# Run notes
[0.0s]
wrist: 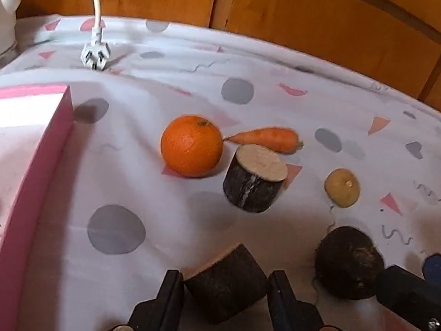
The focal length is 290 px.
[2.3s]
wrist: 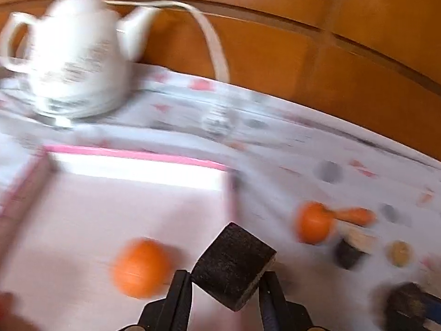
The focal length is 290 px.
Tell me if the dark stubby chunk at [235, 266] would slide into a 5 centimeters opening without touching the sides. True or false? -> true
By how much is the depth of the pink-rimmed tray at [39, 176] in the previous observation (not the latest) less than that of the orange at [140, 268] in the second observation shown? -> 3.9 centimeters
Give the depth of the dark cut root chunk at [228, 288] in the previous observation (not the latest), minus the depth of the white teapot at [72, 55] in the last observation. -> -17.3 centimeters
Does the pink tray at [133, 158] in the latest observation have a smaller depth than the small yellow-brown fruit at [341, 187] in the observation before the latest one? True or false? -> false
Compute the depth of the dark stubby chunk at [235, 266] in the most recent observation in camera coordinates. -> 11.2 centimeters
